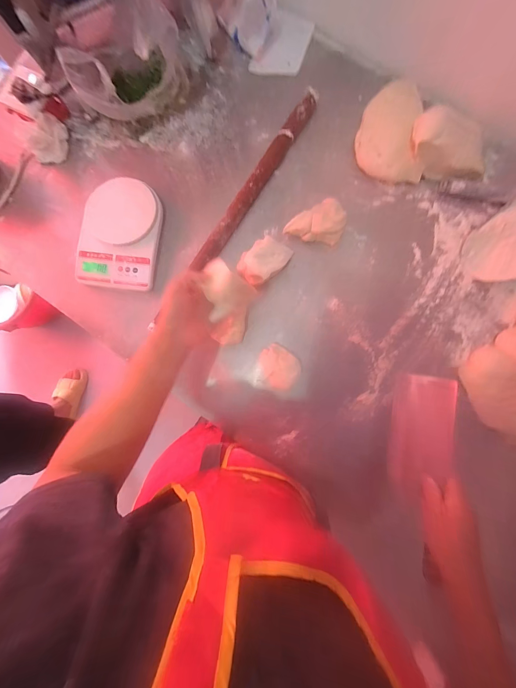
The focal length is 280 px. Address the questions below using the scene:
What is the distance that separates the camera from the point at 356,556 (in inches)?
19.08

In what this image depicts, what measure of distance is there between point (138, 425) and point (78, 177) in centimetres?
56.1

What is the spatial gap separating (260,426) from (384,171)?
539 mm

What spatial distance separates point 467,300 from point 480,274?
51mm

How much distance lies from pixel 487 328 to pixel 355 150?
42.4cm

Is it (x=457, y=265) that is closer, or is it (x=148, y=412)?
(x=148, y=412)

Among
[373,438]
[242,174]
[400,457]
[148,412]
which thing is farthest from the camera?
[242,174]

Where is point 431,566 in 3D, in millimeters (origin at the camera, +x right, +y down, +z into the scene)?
(236, 303, 375)

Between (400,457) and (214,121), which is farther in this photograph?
(214,121)

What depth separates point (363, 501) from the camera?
0.506m

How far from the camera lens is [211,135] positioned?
0.574m

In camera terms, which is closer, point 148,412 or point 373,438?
point 148,412

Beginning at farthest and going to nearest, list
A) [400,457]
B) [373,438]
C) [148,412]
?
[373,438] > [400,457] > [148,412]

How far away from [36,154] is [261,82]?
1.614 ft

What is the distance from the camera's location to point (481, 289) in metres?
0.525

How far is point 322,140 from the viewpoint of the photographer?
1.820 feet

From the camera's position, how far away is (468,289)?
525 millimetres

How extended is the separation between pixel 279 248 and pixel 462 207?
1.215ft

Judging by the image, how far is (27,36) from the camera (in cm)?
42.9

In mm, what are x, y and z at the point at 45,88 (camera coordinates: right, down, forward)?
(-411, -493, 533)

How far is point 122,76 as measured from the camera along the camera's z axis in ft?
1.930

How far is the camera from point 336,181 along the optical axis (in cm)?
55.4

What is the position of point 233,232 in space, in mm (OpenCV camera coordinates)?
(-47, -217, 533)
